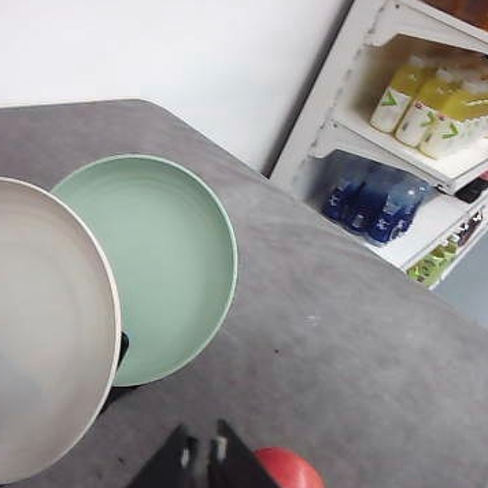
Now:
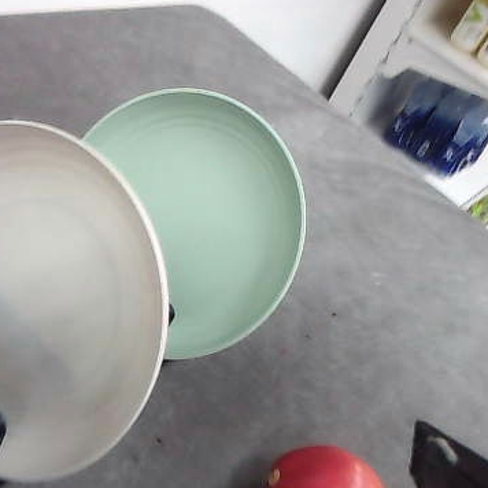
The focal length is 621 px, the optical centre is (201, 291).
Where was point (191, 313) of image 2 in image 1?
[143, 345]
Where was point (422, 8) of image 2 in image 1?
[343, 97]
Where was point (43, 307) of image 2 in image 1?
[12, 335]
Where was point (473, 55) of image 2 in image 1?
[392, 135]
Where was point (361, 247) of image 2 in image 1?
[297, 294]
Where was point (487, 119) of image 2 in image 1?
[412, 191]
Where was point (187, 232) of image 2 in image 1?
[137, 275]
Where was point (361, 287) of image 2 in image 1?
[299, 327]
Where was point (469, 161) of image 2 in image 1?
[401, 229]
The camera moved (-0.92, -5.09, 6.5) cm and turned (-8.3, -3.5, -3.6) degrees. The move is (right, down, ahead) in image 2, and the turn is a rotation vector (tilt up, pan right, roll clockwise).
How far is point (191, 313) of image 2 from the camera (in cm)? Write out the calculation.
Match in image 1: (143, 345)
Lens distortion: small
Corrected for the turn = (143, 345) rotated by (8.3, 3.5, 3.6) degrees = (181, 252)
Disparity in y = 252 - 313 = -61 px
Pixels from centre = 252 - 291 = -39 px
Depth = (focal length * move down - pixels from centre * move ahead) / disparity = (621 * (-5.09) - (-39) * 6.5) / (-61) = (-3160.89 - (-253.5)) / (-61) = -2907.39 / (-61) = 47.7 cm
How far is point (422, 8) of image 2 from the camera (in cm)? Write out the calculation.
Match in image 1: (343, 97)
Lens distortion: small
Corrected for the turn = (343, 97) rotated by (8.3, 3.5, 3.6) degrees = (409, 0)
Disparity in x = 409 - 422 = -13 px
Pixels from centre = 409 - 201 = 208 px
Depth = (focal length * move right - pixels from centre * move ahead) / disparity = (621 * (-0.92) - 208 * 6.5) / (-13) = (-571.32 - 1352) / (-13) = -1923.32 / (-13) = 147.9 cm
